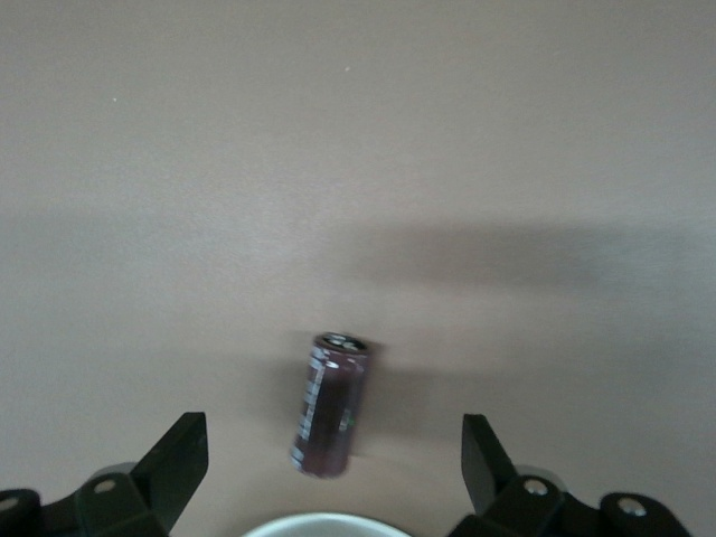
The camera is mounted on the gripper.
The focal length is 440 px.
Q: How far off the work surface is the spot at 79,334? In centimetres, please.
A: around 0.0 cm
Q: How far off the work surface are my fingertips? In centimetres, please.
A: around 6.0 cm
